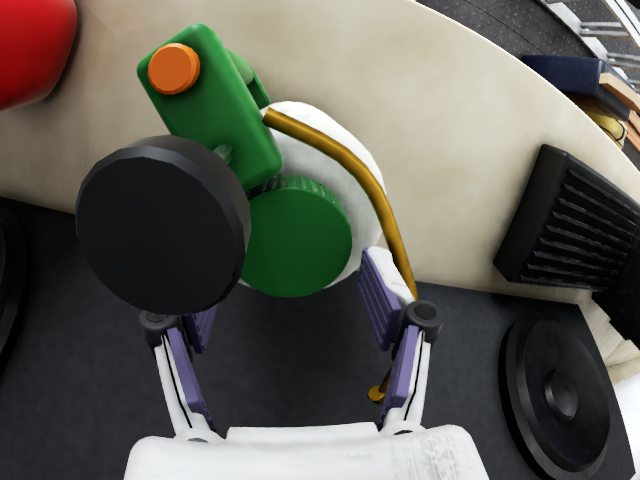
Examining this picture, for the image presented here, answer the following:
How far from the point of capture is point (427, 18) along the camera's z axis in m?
0.25

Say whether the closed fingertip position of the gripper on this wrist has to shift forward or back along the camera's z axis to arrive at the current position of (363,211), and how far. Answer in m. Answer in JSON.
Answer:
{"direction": "forward", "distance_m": 0.030}

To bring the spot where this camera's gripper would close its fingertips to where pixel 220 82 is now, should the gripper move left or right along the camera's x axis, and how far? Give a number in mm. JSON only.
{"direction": "left", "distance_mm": 25}

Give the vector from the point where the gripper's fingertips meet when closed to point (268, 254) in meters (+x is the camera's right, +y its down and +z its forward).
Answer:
(-0.012, -0.011, 0.011)

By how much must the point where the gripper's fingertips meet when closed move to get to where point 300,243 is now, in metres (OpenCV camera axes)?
(0.004, -0.017, 0.010)

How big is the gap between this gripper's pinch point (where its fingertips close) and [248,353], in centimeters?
17.6

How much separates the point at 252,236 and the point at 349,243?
4.7 cm

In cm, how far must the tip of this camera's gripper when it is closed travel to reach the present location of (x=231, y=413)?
17.5

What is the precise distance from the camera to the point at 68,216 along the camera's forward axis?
30.5 cm

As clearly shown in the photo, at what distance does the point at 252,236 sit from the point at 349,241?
47mm

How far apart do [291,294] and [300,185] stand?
0.196ft

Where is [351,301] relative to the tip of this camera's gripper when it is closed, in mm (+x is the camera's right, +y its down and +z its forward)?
(51, 55, 221)

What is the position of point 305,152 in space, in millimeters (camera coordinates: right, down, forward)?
(-7, -44, 146)

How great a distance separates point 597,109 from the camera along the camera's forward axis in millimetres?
779

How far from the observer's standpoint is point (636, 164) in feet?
4.41

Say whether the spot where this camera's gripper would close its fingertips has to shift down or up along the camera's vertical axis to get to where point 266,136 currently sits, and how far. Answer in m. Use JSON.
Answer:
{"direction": "up", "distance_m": 0.060}

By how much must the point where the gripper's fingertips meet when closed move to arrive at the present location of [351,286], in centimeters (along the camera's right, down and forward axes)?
(5.2, 4.0, 23.8)

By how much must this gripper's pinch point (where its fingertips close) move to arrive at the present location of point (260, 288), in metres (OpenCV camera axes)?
(-0.018, 0.007, 0.021)

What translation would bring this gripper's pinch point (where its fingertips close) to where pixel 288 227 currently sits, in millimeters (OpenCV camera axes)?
(-1, -24, 5)

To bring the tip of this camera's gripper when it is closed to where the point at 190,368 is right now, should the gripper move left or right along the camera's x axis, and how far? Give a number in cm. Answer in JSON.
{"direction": "left", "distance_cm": 2.4}
